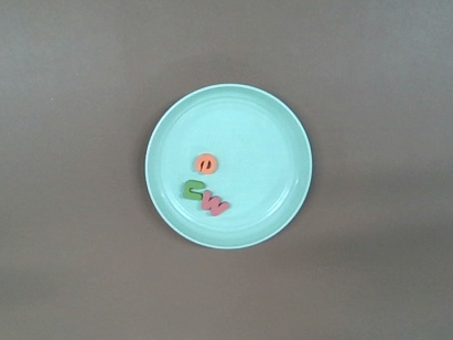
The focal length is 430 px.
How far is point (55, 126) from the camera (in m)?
0.52
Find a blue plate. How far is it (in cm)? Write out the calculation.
Position in the image: (238, 124)
Opposite edges: (146, 166), (312, 166)
Apparent span = 312 - 146 = 166 px
Physical span ≈ 19.8 cm
Distance from the camera = focal length * physical span / apparent span = 430 * 19.8 / 166 = 51.3 cm
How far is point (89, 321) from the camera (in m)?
0.59
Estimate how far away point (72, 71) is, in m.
0.51
